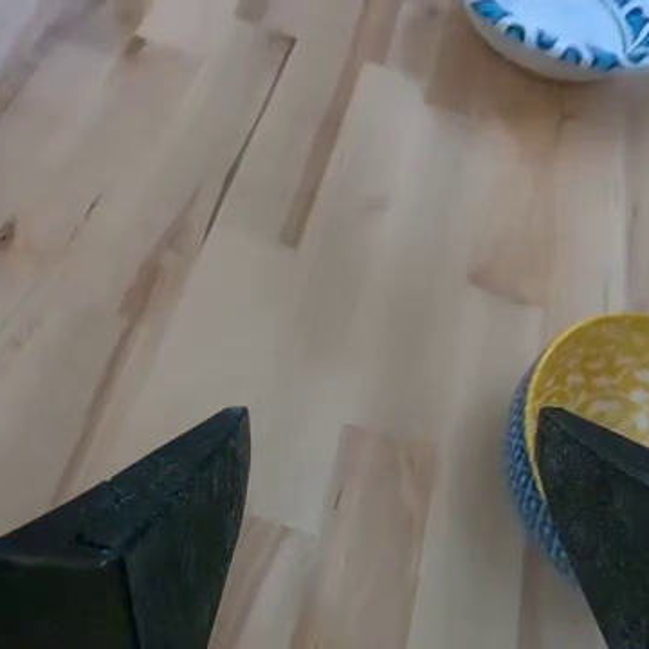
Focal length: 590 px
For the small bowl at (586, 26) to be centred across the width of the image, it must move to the left.
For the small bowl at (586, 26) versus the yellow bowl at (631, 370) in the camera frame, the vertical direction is up.
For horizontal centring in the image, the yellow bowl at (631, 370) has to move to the left.
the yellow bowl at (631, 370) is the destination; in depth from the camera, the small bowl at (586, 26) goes closer
